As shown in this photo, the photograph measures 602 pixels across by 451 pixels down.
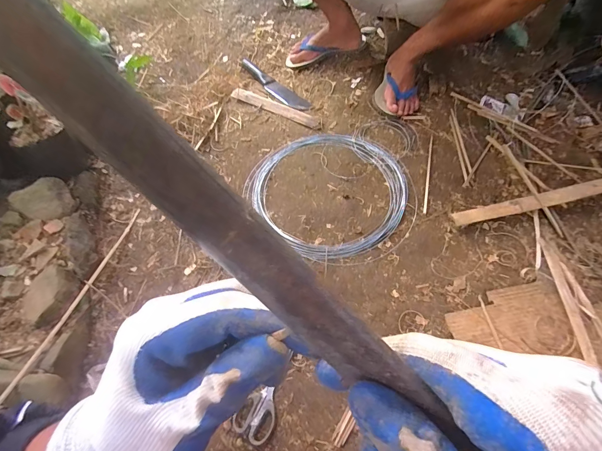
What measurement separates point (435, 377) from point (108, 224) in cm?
90.4

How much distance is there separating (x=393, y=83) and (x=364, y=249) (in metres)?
0.473

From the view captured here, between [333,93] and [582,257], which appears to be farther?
[333,93]

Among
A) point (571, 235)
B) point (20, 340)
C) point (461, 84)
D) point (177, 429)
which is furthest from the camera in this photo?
point (461, 84)

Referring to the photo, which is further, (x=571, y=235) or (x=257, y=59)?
(x=257, y=59)

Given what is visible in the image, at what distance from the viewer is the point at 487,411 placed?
0.346ft

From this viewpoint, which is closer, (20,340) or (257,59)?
(20,340)

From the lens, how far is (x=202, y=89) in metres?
1.061

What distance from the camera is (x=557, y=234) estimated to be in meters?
0.707

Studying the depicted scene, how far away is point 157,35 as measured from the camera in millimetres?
1246

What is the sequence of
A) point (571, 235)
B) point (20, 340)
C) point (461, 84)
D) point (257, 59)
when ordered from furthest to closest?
1. point (257, 59)
2. point (461, 84)
3. point (571, 235)
4. point (20, 340)

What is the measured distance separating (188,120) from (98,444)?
947 mm

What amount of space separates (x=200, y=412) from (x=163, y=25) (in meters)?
1.472

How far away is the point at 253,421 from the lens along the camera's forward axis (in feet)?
2.009

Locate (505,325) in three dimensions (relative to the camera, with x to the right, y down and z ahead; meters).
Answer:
(0.396, 0.194, 0.648)

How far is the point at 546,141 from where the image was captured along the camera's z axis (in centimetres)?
87.4

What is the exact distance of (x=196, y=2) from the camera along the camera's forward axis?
4.175 feet

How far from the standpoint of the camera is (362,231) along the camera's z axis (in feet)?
2.468

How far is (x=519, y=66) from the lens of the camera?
0.998 meters

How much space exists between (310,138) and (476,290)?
1.779 feet

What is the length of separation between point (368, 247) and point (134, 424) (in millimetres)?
622

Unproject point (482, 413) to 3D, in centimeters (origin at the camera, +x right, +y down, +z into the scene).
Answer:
(5.8, 6.0, 10.6)

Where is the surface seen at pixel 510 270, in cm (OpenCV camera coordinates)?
(43.4, 9.4, 69.5)
